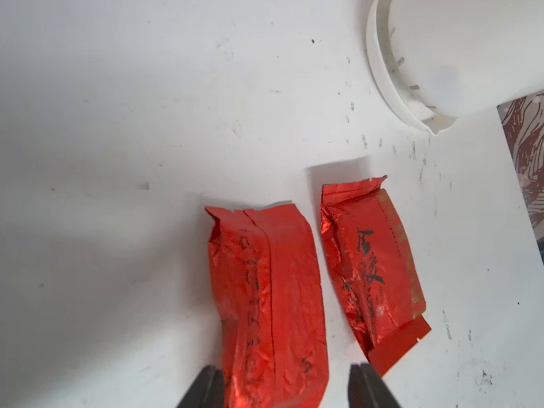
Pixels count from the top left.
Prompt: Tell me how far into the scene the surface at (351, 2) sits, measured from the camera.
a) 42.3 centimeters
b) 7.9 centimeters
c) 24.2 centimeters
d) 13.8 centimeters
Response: c

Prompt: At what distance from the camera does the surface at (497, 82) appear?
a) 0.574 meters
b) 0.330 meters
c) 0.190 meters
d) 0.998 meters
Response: c

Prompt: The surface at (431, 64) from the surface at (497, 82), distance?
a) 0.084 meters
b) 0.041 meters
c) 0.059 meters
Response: b

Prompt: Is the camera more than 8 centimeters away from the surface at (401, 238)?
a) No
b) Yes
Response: b

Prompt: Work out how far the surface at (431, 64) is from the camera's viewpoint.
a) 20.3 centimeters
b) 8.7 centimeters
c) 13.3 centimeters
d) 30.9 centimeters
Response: a

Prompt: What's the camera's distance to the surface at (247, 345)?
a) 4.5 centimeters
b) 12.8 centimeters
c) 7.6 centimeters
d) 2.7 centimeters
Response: b

